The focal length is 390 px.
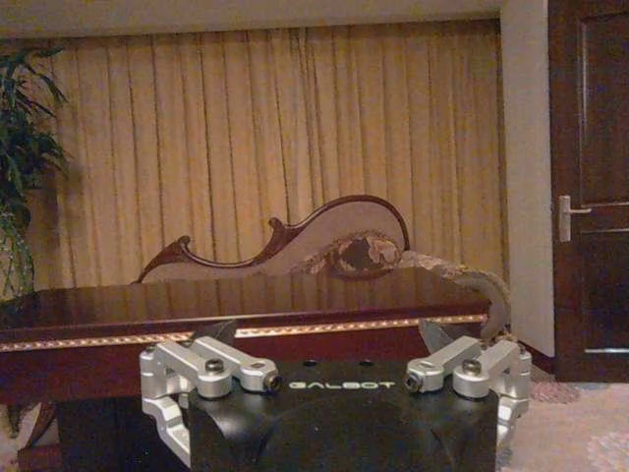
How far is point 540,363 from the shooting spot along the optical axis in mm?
2178

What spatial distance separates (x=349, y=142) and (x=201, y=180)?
1122 mm

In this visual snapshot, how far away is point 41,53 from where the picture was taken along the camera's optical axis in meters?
2.188

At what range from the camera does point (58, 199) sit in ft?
9.104

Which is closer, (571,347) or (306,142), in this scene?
(571,347)

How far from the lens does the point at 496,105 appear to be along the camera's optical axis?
2.873 m

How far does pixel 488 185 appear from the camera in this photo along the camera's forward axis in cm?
290.8

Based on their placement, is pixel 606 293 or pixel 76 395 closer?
pixel 76 395

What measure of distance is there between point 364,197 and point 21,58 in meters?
2.099

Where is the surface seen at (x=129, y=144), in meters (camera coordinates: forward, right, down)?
(2.779, -1.314, -0.691)

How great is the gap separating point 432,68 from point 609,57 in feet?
3.840

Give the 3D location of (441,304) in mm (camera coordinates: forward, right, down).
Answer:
(754, 259, 128)

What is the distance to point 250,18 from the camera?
2546 millimetres

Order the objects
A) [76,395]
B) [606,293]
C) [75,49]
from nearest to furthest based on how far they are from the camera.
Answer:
[76,395] < [606,293] < [75,49]

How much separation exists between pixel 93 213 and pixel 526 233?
2939 mm

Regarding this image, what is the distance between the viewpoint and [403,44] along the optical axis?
2.832m

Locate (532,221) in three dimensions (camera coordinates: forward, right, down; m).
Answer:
(2.252, 1.309, -0.103)

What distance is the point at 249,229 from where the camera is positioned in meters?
2.871

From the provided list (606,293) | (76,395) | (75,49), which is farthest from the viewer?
(75,49)

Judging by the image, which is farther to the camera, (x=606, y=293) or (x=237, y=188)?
(x=237, y=188)

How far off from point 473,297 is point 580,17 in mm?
1942

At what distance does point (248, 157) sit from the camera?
2.822 meters

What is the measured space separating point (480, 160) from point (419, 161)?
46.8 cm
